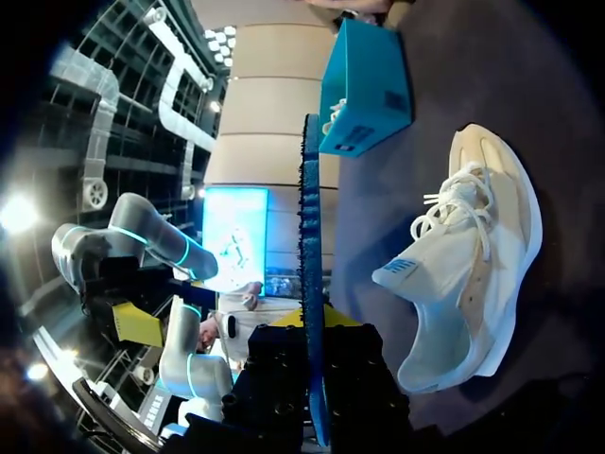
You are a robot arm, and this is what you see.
Would you say the spot at pixel (418, 366) lies more than 1 ft from where the camera is? Yes or no?
No
Would you say the shoe at (473, 265) lies more than 0.1 ft from where the camera is? Yes or no?
Yes
Would you say the spot at pixel (275, 134) lies more than 5 ft from where the camera is? Yes or no?
Yes
Would you say the spot at pixel (207, 188) lies more than 14 ft from where the camera is? Yes or no?
No
